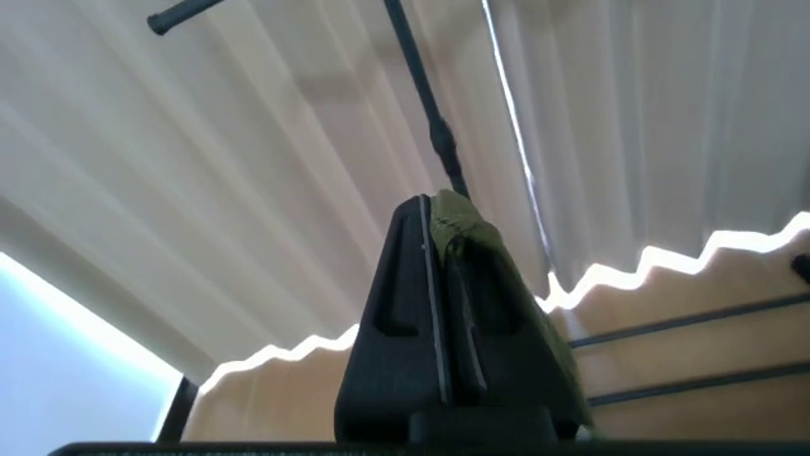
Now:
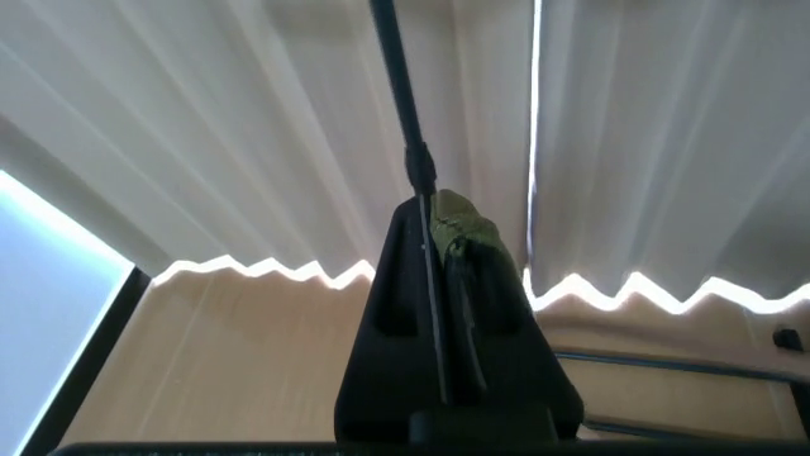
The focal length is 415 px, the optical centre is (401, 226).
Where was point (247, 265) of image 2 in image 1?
[290, 348]
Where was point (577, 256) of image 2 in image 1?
[590, 246]
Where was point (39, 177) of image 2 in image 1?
[97, 299]
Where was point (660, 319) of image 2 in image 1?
[683, 283]
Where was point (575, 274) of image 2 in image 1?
[594, 264]
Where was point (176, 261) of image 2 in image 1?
[221, 364]
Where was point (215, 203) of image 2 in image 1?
[257, 283]
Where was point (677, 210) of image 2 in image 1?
[656, 170]
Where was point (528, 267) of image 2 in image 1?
[552, 268]
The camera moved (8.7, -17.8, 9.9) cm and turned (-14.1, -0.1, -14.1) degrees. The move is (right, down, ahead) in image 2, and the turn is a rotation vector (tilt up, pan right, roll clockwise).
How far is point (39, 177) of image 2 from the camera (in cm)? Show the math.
Match in image 1: (97, 299)
Lens distortion: small
Without the rotation = (97, 299) rotated by (14.1, 0.1, 14.1) degrees = (99, 120)
Disparity in x = 99 - 39 = 60 px
Pixels from centre = 99 - 401 = -302 px
Depth = (focal length * move right - pixels from centre * move ahead) / disparity = (415 * 8.7 - (-302) * 9.9) / 60 = (3610.5 - (-2989.8)) / 60 = 6600.3 / 60 = 110.0 cm
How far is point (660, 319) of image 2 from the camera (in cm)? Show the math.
Match in image 1: (683, 283)
Lens distortion: small
Without the rotation = (683, 283) rotated by (14.1, 0.1, 14.1) degrees = (668, 247)
Disparity in y = 247 - 319 = -72 px
Pixels from centre = 247 - 226 = 21 px
Depth = (focal length * move down - pixels from centre * move ahead) / disparity = (415 * (-17.8) - 21 * 9.9) / (-72) = (-7387 - 207.9) / (-72) = -7594.9 / (-72) = 105.5 cm
